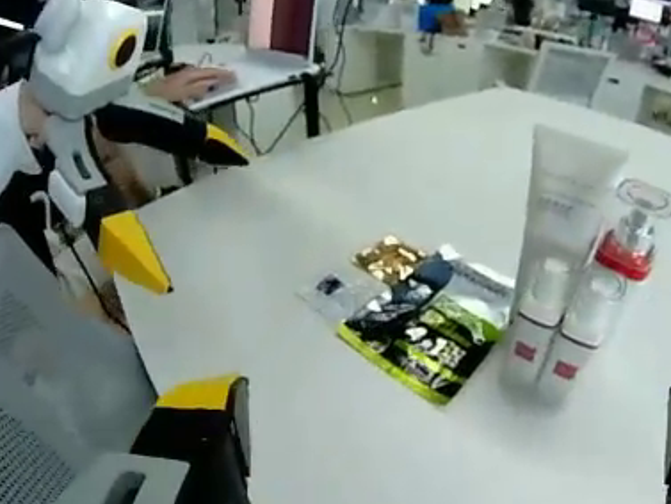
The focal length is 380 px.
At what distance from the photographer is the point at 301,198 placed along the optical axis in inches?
20.74

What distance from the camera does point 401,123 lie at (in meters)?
0.761

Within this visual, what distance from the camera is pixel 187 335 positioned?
0.341 m

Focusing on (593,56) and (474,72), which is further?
(474,72)

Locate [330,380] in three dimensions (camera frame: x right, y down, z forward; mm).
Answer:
(-9, 101, 290)

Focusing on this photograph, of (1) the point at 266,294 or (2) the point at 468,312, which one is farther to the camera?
(1) the point at 266,294

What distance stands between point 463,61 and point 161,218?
249.0cm

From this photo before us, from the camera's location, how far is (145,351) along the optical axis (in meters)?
0.327

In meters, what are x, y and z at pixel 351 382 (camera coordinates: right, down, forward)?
(0.008, 0.102, 0.286)

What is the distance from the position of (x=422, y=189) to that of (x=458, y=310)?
0.241 m

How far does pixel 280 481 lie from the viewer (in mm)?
225

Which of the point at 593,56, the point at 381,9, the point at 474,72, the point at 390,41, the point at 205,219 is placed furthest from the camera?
the point at 390,41

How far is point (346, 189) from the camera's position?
534 mm

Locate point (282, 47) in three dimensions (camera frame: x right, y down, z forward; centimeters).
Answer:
(-13.9, -42.0, 71.4)

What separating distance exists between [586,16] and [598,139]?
15.344ft

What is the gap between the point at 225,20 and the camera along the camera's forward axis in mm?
4107

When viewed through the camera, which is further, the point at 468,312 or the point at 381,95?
the point at 381,95

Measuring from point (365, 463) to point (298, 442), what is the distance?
50 mm

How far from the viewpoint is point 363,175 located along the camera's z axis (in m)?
0.567

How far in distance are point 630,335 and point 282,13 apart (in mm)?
818

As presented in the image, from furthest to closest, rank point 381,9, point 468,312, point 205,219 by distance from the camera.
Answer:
point 381,9 → point 205,219 → point 468,312

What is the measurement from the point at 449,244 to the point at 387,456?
25.5 cm

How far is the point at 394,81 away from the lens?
365.7cm
